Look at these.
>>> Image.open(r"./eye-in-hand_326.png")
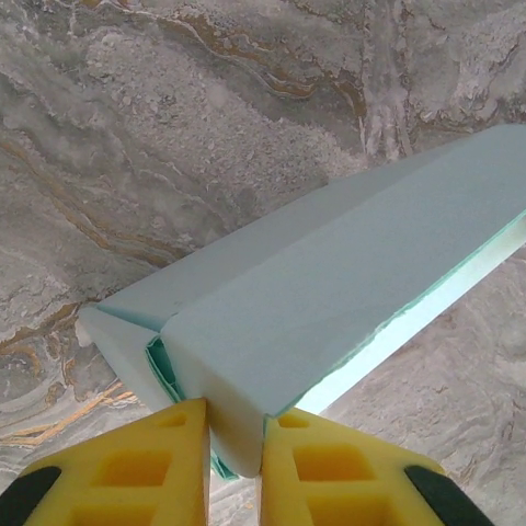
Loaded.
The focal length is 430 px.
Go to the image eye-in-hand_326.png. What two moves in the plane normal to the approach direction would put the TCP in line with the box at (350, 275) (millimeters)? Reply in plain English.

Shift 27 mm to the right and 27 mm up.

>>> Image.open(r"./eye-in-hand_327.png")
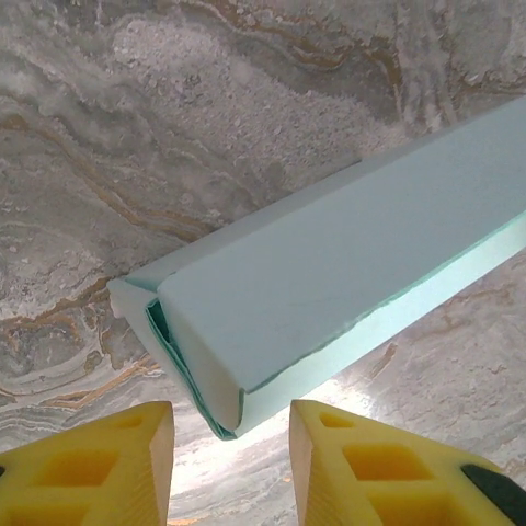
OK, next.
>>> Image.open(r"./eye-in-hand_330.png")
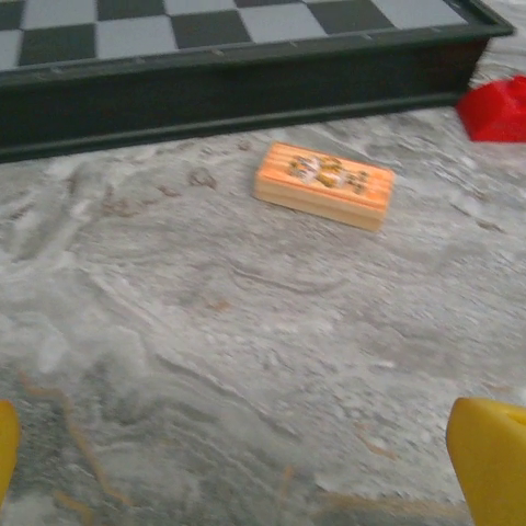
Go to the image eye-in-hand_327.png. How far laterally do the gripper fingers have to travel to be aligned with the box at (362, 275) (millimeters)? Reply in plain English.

For the box at (362, 275): 29 mm to the right.

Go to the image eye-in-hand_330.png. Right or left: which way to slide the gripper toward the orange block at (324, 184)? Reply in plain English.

Confirmed: right.

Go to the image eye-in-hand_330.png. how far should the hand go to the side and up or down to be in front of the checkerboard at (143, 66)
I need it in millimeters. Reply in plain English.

Move 43 mm to the left and 69 mm up.

